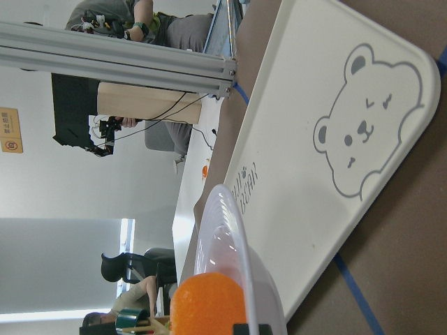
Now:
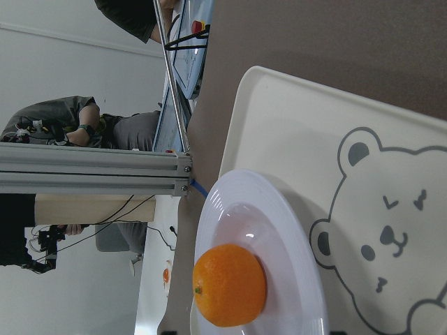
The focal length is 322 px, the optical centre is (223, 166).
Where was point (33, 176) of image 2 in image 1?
[105, 65]
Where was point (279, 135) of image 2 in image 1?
[307, 46]
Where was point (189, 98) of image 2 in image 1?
[243, 3]
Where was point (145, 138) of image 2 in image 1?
[197, 42]
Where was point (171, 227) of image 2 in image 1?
[213, 129]
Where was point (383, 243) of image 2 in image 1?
[359, 133]
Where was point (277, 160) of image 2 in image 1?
[302, 67]
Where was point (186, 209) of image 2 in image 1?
[227, 109]
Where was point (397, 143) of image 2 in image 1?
[384, 58]
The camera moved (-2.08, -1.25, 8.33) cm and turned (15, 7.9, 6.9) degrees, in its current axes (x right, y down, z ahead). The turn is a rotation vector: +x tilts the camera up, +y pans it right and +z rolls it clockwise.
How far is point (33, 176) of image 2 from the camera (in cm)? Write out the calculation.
In image 1: (105, 65)
Lens distortion: small
With the camera's turn undone = (105, 65) rotated by (-15, -7.9, -6.9) degrees = (51, 167)
Parallax in x = 51 - 33 = 18 px
Pixels from centre = 51 - 223 = -172 px
Depth = (focal length * move right - pixels from centre * move ahead) / parallax = (322 * (-2.08) - (-172) * 8.33) / 18 = (-669.76 - (-1432.76)) / 18 = 763 / 18 = 42.4 cm
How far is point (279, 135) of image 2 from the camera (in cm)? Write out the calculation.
In image 1: (307, 46)
Lens distortion: small
With the camera's turn undone = (307, 46) rotated by (-15, -7.9, -6.9) degrees = (248, 131)
Parallax in x = 248 - 279 = -31 px
Pixels from centre = 248 - 223 = 25 px
Depth = (focal length * move right - pixels from centre * move ahead) / parallax = (322 * (-2.08) - 25 * 8.33) / (-31) = (-669.76 - 208.25) / (-31) = -878.01 / (-31) = 28.3 cm
